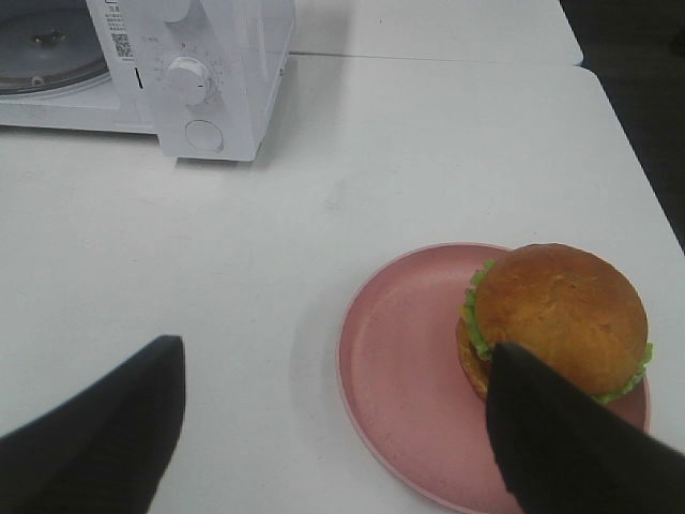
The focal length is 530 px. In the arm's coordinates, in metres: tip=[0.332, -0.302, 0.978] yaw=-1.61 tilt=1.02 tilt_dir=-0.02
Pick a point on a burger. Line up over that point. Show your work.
Burger: at (557, 320)
Going straight down, the gripper lands: below the image
Error right in the image ≈ 0.113 m
Error up in the image ≈ 0.088 m
Image right, in the arm's axes = (cos(yaw), sin(yaw)) = (cos(-1.61), sin(-1.61)) = (-0.039, -0.999)
Image up, in the arm's axes = (-sin(yaw), cos(yaw)) = (0.999, -0.039)
Move = error right × image right + error up × image up = 0.113 × (-0.039, -0.999) + 0.088 × (0.999, -0.039) = (0.084, -0.116) m
New position = tip + move = (0.332, -0.302) + (0.084, -0.116) = (0.416, -0.418) m
Distance to move = √(0.084² + (-0.116)²) = 0.143 m
Lined up before moving (within 0.02 m)? 0.143 ≥ 0.02, so no
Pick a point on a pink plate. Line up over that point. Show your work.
Pink plate: at (396, 374)
Going straight down, the gripper lands: below the image
Error right in the image ≈ 0.037 m
Error up in the image ≈ 0.106 m
Image right, in the arm's axes = (cos(yaw), sin(yaw)) = (cos(-1.61), sin(-1.61)) = (-0.039, -0.999)
Image up, in the arm's axes = (-sin(yaw), cos(yaw)) = (0.999, -0.039)
Move = error right × image right + error up × image up = 0.037 × (-0.039, -0.999) + 0.106 × (0.999, -0.039) = (0.104, -0.041) m
New position = tip + move = (0.332, -0.302) + (0.104, -0.041) = (0.436, -0.343) m
Distance to move = √(0.104² + (-0.041)²) = 0.112 m
Lined up before moving (within 0.02 m)? 0.112 ≥ 0.02, so no
